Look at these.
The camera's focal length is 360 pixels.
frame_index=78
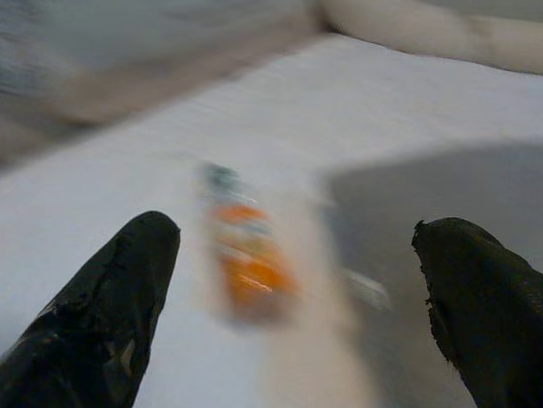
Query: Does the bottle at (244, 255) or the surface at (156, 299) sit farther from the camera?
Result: The bottle at (244, 255), by depth.
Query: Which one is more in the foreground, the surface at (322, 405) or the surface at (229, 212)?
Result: The surface at (322, 405) is closer.
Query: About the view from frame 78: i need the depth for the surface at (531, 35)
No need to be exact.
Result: It's roughly 872 millimetres from the lens.
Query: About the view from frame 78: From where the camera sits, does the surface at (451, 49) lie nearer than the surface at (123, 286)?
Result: Nope
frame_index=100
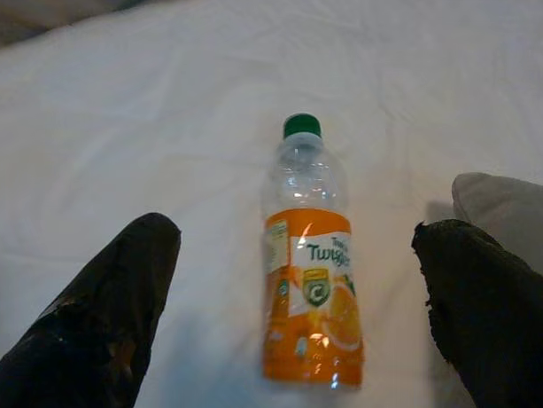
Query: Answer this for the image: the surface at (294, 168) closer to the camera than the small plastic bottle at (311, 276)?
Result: Nope
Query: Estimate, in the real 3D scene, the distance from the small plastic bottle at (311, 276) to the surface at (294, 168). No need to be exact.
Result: Looks like 87 millimetres.
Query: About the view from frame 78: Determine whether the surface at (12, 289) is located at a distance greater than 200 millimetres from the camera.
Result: Yep
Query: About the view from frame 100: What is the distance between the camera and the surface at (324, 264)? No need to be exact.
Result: It's 206 millimetres away.
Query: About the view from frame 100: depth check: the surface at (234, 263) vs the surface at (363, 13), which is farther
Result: Farther: the surface at (363, 13)
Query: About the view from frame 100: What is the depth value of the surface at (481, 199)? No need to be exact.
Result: 233 millimetres, roughly.
